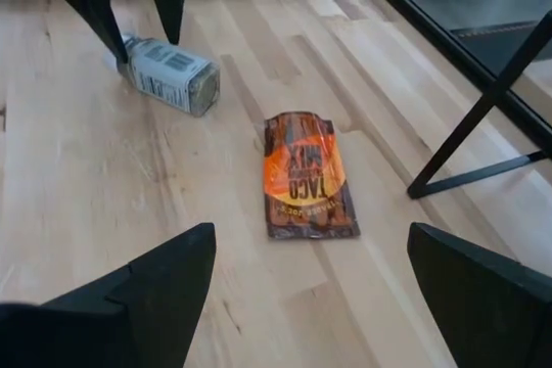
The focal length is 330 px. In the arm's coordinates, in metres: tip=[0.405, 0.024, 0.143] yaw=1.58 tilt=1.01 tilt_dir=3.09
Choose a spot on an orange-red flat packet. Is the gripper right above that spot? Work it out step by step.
Orange-red flat packet: at (307, 188)
Where the gripper would land: (278, 339)
Error right in the image ≈ 0.023 m
Error up in the image ≈ 0.124 m
Image right, in the arm's axes = (cos(yaw), sin(yaw)) = (cos(1.58), sin(1.58)) = (-0.009, 1.000)
Image up, in the arm's axes = (-sin(yaw), cos(yaw)) = (-1.000, -0.009)
Move = error right × image right + error up × image up = 0.023 × (-0.009, 1.000) + 0.124 × (-1.000, -0.009) = (-0.124, 0.022) m
Goal = tip + move = (0.405, 0.024) + (-0.124, 0.022) = (0.281, 0.046) m
Length of the move = √((-0.124)² + 0.022²) = 0.126 m
Lined up (within 0.02 m)? 0.126 ≥ 0.02, so no
